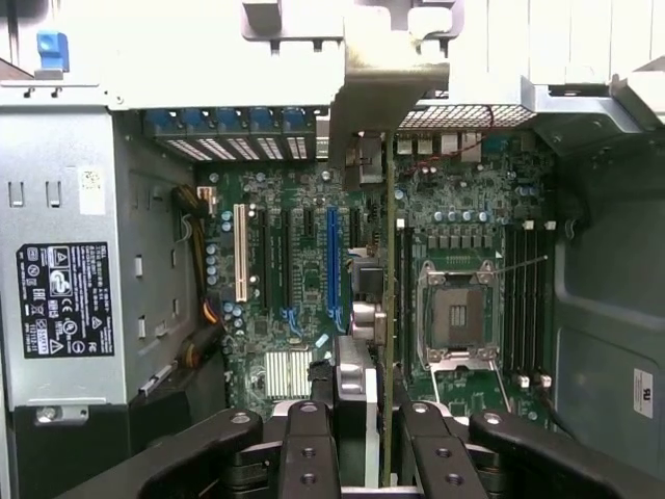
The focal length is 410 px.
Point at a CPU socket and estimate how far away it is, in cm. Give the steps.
Location: (455, 300)
Edge pixels: (457, 270), (457, 364)
Apparent size = 364 - 270 = 94 px
Actual size ≈ 8.6 cm
Depth = focal length · actual size / apparent size = 410 · 8.6 / 94 = 37.5 cm
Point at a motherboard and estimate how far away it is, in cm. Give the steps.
Location: (294, 238)
Edge pixels: (207, 278), (550, 278)
Apparent size = 550 - 207 = 343 px
Actual size ≈ 31.6 cm
Depth = focal length · actual size / apparent size = 410 · 31.6 / 343 = 37.8 cm
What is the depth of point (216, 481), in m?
0.093
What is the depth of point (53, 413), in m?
0.231
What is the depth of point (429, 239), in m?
0.371
